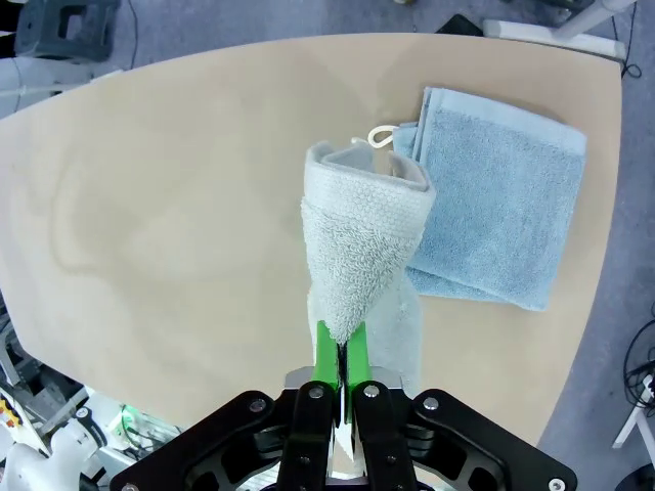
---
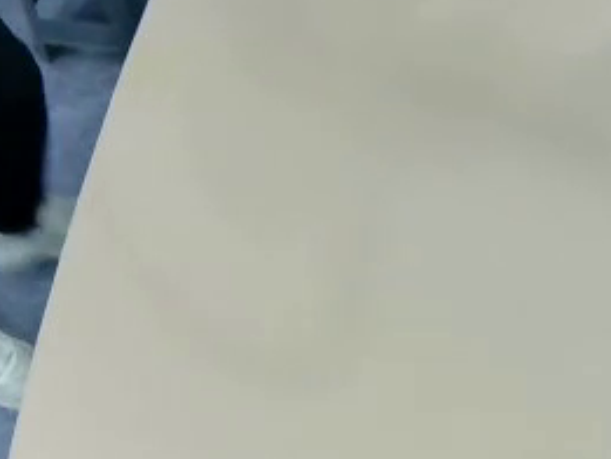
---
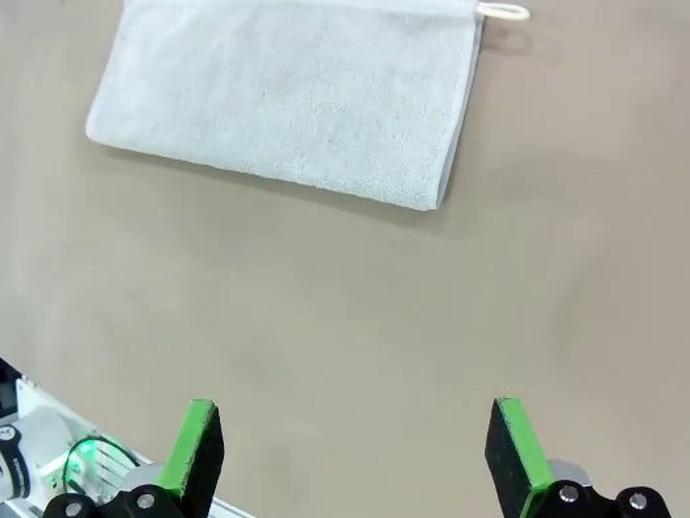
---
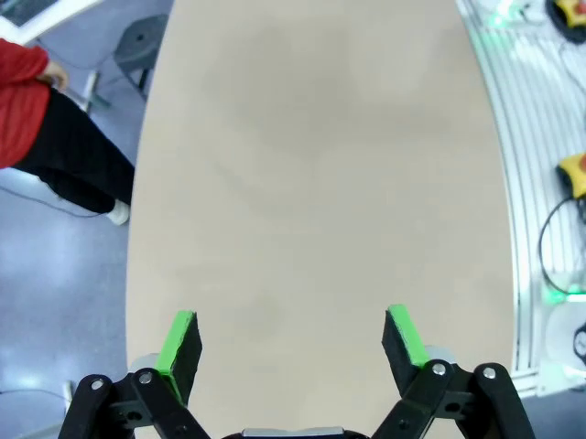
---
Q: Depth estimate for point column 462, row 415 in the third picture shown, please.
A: Maybe 0.343 metres.
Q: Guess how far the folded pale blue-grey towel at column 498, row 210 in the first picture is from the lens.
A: 0.318 metres or so.
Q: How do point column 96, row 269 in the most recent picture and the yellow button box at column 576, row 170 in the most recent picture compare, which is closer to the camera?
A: The yellow button box at column 576, row 170 in the most recent picture is closest.
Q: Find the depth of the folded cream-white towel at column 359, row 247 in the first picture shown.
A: The folded cream-white towel at column 359, row 247 in the first picture shown sits about 0.137 metres away.
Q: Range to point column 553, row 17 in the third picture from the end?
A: Depth: 0.637 metres.
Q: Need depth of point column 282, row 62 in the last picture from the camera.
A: Approximately 0.520 metres.
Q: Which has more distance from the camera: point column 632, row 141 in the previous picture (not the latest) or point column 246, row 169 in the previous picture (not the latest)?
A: It would be point column 246, row 169 in the previous picture (not the latest).
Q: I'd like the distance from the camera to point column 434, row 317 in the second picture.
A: Roughly 0.536 metres.
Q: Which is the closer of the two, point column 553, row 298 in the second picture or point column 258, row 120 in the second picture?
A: Point column 553, row 298 in the second picture is closer to the camera.
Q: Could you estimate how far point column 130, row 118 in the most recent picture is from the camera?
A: I'd say 1.665 metres.
